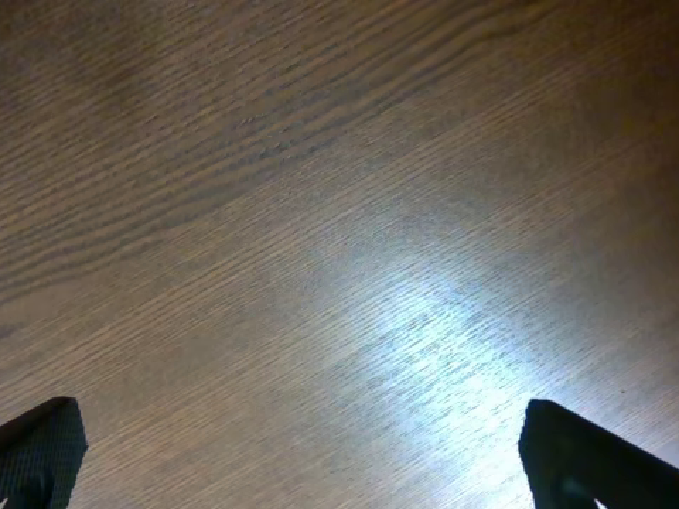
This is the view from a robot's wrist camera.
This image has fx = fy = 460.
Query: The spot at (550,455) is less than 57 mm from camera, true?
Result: nope
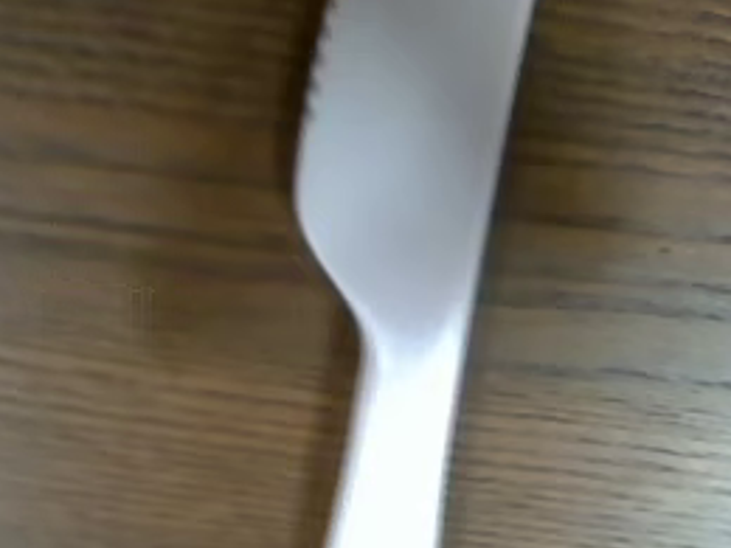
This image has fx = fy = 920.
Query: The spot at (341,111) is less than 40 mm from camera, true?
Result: nope
